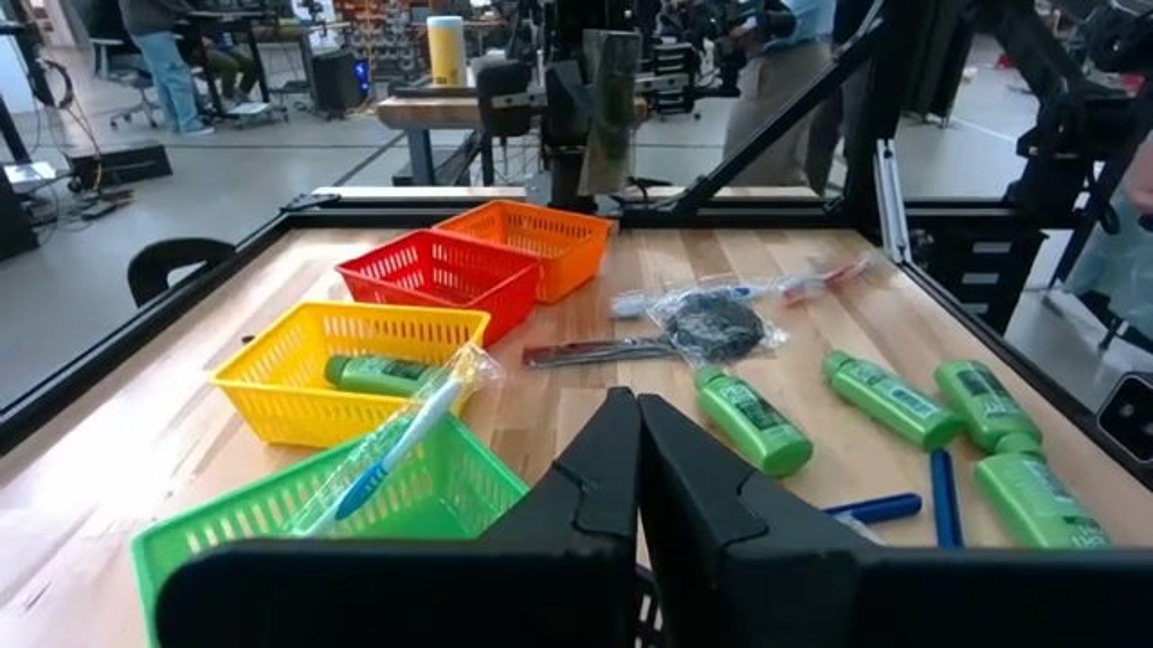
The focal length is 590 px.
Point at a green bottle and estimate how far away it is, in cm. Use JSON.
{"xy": [775, 443], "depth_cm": 35.9}
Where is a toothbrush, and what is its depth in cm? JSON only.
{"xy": [435, 407], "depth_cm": 32.2}
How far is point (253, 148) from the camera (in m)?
4.623
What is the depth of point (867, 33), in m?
0.658
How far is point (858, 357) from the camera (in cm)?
48.8
